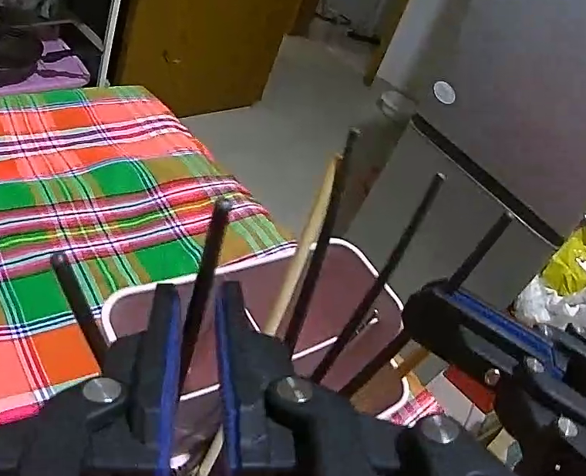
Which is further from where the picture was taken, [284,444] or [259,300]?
[259,300]

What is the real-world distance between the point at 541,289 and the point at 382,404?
1.113 meters

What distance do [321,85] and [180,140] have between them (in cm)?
237.2

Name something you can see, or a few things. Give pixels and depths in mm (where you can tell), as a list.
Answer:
- pink utensil holder (356, 269): 268 mm
- black chopstick (210, 262)
- grey fridge (549, 46): 836 mm

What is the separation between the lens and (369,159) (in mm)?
2245

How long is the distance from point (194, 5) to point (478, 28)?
100.8 centimetres

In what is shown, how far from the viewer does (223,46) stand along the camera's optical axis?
5.708ft

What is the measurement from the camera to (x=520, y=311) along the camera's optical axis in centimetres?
118.2

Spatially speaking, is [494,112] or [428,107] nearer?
[494,112]

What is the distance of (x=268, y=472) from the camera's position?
2.68 inches

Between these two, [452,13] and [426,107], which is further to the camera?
[452,13]

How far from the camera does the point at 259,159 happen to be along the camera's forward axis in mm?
1875

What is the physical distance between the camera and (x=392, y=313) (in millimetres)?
255

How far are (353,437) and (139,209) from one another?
37.9 centimetres

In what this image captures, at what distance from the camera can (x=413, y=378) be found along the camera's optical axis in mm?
398

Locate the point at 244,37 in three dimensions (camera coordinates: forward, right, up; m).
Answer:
(1.796, -0.180, 0.809)

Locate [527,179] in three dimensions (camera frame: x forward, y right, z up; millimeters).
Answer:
(966, 531, 110)

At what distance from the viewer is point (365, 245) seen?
52.16 inches
